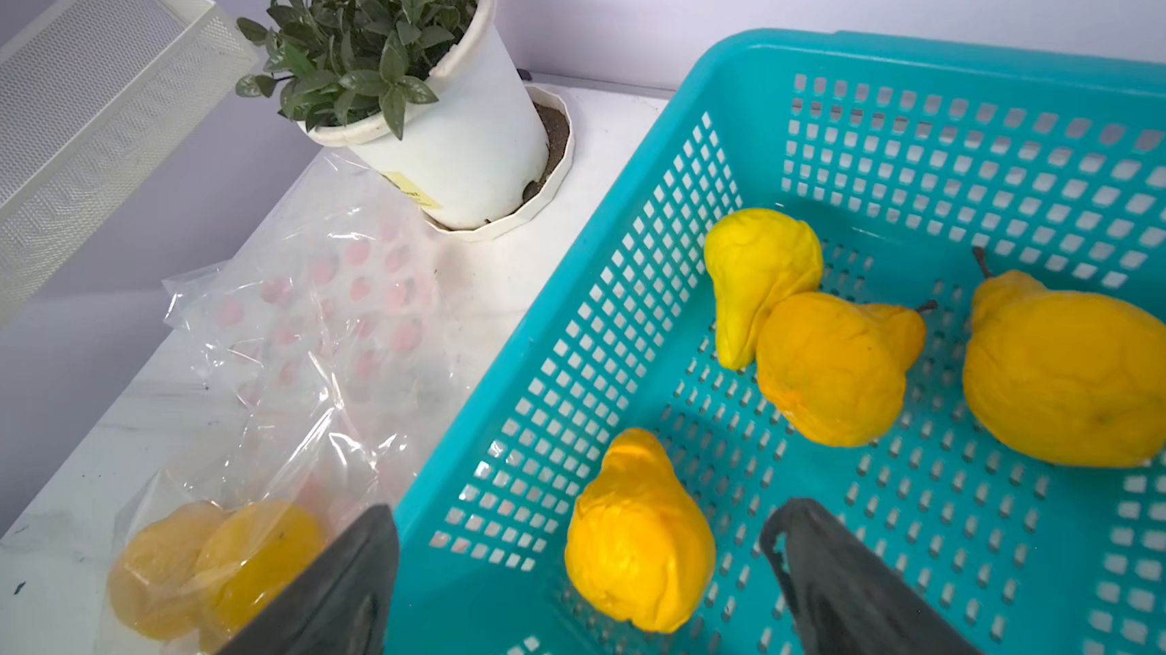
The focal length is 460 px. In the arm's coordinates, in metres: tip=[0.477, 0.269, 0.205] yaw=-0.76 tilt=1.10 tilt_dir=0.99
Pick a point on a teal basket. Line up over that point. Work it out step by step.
Teal basket: at (933, 150)
Going straight down, the gripper lands at: (681, 567)
Gap right in the image: about 0.149 m
Gap up in the image: about 0.170 m
Image right, in the arm's axes = (cos(yaw), sin(yaw)) = (cos(-0.76), sin(-0.76)) = (0.725, -0.689)
Image up, in the arm's axes = (-sin(yaw), cos(yaw)) = (0.689, 0.725)
Move = gap right * image right + gap up * image up = 0.149 * (0.725, -0.689) + 0.170 * (0.689, 0.725) = (0.225, 0.021) m
New position = tip + move = (0.477, 0.269) + (0.225, 0.021) = (0.702, 0.290) m
Distance to move = sqrt(0.225^2 + 0.021^2) = 0.226 m
Already lined up (within 0.02 m)? 0.226 >= 0.02, so no
